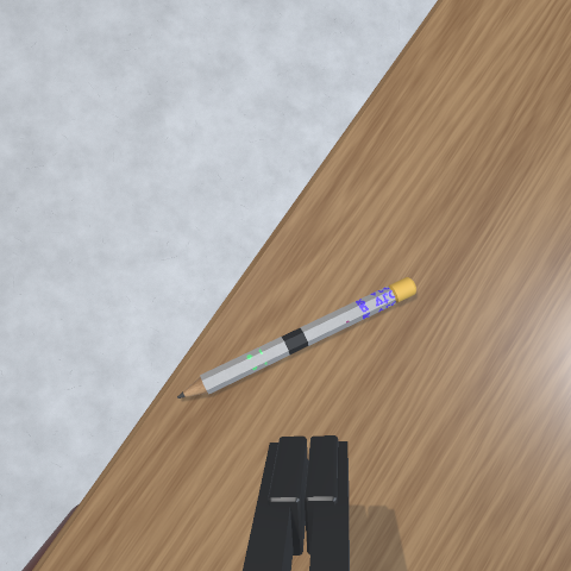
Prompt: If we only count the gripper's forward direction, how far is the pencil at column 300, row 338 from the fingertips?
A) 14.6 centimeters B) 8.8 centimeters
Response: B

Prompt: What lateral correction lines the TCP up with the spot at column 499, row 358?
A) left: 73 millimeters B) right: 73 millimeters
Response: B

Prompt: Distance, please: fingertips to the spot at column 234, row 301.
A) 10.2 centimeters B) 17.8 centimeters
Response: A

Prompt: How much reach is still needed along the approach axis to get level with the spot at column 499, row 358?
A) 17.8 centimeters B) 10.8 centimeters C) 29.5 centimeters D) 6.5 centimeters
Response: B

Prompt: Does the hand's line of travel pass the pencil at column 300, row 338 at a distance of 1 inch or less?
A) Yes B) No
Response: A

